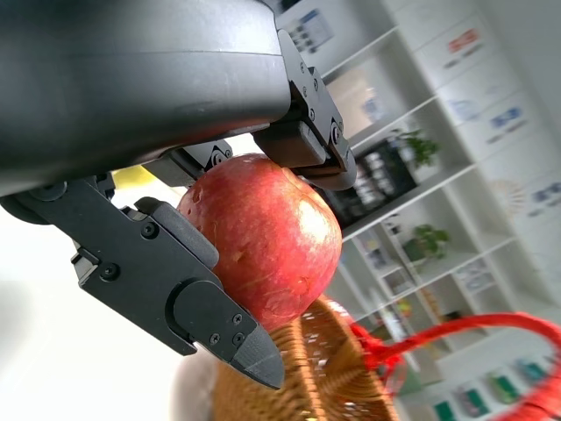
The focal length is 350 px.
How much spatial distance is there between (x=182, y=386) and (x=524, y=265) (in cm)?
395.8

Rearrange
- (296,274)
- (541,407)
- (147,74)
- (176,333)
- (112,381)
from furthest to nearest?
(112,381), (541,407), (296,274), (176,333), (147,74)

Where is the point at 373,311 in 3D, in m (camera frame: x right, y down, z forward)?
(0.938, 1.072, 3.673)

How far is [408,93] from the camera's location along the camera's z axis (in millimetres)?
3509

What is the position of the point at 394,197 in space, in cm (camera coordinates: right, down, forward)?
(114.4, -13.5, 365.5)

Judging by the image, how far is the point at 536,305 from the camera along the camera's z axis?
3.39 metres

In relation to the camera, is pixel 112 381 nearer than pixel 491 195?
Yes

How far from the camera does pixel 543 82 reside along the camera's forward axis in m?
2.92

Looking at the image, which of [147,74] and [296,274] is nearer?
[147,74]

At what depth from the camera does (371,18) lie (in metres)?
3.37

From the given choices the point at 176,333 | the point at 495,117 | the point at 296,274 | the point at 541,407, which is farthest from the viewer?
the point at 495,117

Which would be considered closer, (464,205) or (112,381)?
(112,381)

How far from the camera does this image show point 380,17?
10.840 feet

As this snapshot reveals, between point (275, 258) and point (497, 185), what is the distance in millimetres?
3723

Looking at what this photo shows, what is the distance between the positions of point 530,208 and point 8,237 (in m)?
3.90

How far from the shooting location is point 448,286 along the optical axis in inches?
143.77

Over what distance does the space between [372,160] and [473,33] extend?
1.42 metres

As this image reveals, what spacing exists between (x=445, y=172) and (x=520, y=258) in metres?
1.10

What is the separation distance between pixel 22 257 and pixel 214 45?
0.18 m

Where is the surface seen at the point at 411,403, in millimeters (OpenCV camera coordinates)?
(1046, 1595, 2855)

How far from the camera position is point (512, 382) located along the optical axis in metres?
2.83

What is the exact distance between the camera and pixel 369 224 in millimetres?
3539

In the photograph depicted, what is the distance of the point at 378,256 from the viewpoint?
12.123 ft
